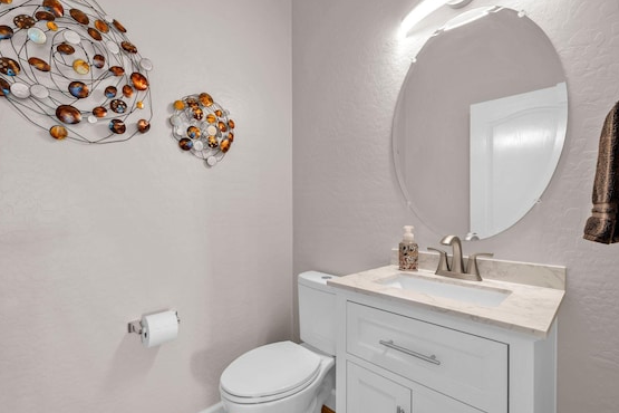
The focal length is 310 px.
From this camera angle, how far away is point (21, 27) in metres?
1.09

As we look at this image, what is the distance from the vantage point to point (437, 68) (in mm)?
1360

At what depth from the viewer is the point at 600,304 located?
994 millimetres

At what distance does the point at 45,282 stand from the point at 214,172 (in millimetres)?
842

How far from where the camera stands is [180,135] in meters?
1.50

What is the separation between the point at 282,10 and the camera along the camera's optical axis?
1985mm

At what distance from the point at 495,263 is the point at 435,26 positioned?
1027mm

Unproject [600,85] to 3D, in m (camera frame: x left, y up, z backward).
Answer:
(-0.92, 0.38, -1.01)

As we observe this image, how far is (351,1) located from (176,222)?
1465mm

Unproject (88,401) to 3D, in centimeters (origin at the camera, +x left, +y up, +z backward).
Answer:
(91, -80, -123)

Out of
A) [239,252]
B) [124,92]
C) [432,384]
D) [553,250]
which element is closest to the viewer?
[432,384]

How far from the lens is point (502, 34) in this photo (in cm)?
120

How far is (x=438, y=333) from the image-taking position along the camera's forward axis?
88 centimetres

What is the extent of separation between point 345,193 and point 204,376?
1224mm

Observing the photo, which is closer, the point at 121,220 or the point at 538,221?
the point at 538,221

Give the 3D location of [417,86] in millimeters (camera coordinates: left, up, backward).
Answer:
(-486, 540, -1423)

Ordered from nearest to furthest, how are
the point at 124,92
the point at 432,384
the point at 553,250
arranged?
the point at 432,384 → the point at 553,250 → the point at 124,92

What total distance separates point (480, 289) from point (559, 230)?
0.32 meters

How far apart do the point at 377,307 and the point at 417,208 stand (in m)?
0.58

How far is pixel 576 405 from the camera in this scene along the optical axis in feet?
3.37

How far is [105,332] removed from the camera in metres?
1.28

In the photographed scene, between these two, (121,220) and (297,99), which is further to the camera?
(297,99)

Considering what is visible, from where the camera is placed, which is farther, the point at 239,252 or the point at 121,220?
the point at 239,252
